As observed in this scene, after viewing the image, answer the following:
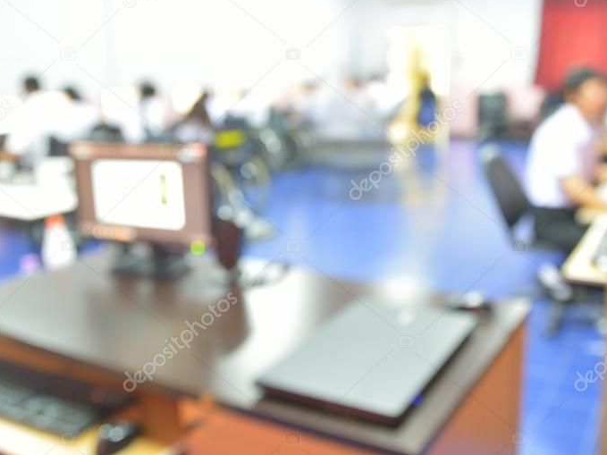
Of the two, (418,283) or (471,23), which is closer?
(418,283)

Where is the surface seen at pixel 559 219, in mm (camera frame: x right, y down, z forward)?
(1514, -46, 3406)

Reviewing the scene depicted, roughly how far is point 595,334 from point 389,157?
16.3 ft

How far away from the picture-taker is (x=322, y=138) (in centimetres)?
746

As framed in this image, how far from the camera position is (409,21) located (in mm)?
11176

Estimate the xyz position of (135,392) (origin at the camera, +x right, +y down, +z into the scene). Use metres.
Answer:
(-0.42, 0.41, 1.56)

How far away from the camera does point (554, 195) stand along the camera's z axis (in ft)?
11.1

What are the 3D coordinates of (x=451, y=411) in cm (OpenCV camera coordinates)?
(29, 36, 116)

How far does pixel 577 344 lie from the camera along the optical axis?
10.6ft

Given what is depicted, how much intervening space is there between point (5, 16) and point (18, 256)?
229 centimetres

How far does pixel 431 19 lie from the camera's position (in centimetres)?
1095

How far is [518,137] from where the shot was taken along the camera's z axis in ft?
34.3

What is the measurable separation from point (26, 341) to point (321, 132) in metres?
6.14

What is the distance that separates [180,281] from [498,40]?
1003 centimetres

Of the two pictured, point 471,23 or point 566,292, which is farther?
point 471,23

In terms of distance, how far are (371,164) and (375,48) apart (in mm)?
5303

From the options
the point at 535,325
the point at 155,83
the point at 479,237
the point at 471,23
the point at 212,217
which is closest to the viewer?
the point at 212,217

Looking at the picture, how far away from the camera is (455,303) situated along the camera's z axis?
1637mm

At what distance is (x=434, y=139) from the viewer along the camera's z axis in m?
10.8

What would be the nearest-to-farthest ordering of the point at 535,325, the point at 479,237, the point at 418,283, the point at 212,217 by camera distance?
the point at 212,217
the point at 535,325
the point at 418,283
the point at 479,237

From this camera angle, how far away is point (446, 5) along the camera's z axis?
10711 mm

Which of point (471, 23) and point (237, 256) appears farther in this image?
point (471, 23)

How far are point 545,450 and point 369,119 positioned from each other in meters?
5.52
